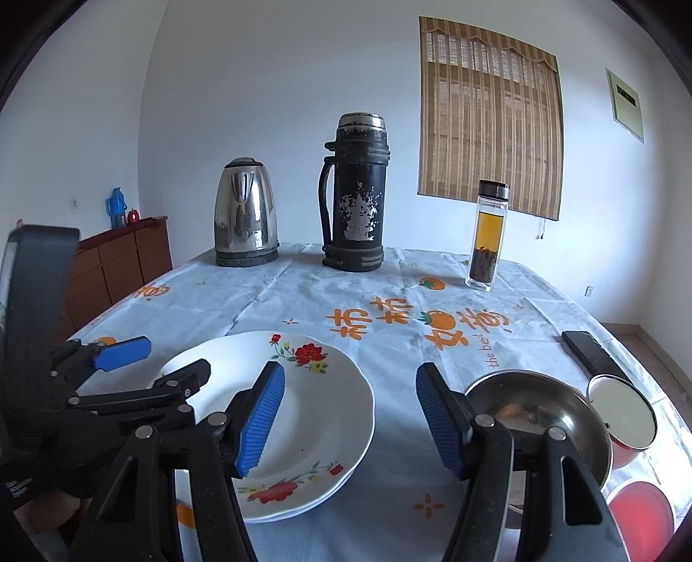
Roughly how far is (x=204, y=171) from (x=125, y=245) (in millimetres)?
876

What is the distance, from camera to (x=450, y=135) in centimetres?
147.9

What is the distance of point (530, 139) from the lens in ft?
4.418

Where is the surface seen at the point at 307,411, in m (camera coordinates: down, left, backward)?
(0.090, 0.032, -0.196)

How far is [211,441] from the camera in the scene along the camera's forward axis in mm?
64

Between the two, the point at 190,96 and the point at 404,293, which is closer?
the point at 404,293

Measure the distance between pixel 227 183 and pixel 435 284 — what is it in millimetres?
490

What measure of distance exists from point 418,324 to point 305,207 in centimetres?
161.5

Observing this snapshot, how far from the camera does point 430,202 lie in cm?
167.2

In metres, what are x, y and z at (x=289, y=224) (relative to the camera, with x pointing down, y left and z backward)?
(-0.530, 0.426, -1.836)

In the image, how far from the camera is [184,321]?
333mm

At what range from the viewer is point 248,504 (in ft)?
0.330

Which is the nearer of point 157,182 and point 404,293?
point 404,293

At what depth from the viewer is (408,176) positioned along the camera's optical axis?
1.613m

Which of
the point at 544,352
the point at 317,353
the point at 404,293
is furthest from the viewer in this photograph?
the point at 404,293

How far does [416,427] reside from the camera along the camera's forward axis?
0.656 feet

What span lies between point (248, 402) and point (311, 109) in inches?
75.92

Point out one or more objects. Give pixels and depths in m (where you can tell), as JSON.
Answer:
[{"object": "round lidded red container", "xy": [623, 415]}, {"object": "red lid", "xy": [640, 510]}, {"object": "steel bowl", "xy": [540, 411], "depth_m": 0.149}]
